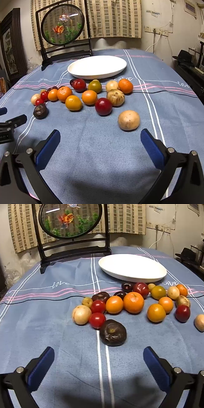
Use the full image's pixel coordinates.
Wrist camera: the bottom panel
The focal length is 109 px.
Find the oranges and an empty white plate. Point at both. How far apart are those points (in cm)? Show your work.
Oranges: at (133, 302), depth ~ 20.8 cm
Empty white plate: at (132, 267), depth ~ 38.4 cm
Offset across the image ~ 17.4 cm
Depth offset = 38.4 - 20.8 = 17.6 cm
Straight-line distance = sqrt(offset across the image**2 + depth offset**2) = sqrt(17.4**2 + 17.6**2) = 24.7 cm
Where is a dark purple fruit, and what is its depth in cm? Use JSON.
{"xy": [112, 332], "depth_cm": 17.4}
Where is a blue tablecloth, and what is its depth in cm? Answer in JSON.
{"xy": [63, 345], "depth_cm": 18.2}
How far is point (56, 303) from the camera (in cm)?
26.5
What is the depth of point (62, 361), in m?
0.161
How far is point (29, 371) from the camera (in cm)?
6.3
